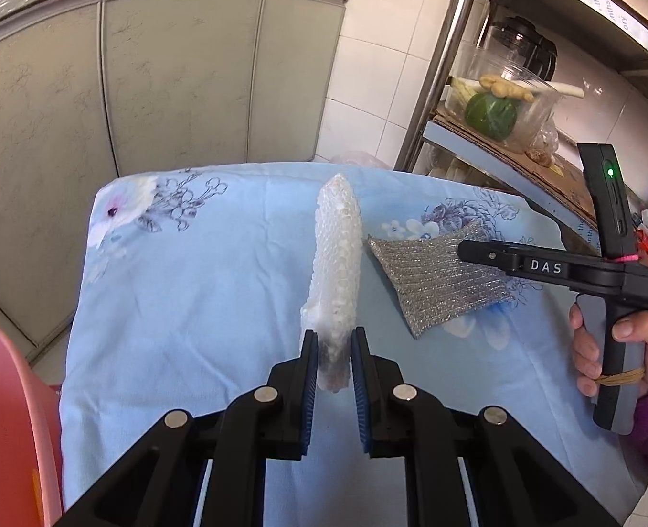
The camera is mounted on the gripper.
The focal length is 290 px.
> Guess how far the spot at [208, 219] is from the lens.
I'd say 9.0 inches.
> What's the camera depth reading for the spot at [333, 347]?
Roughly 4.8 inches.
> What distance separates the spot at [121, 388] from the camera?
It's about 5.1 inches away.
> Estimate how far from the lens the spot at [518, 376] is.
Around 7.2 inches.
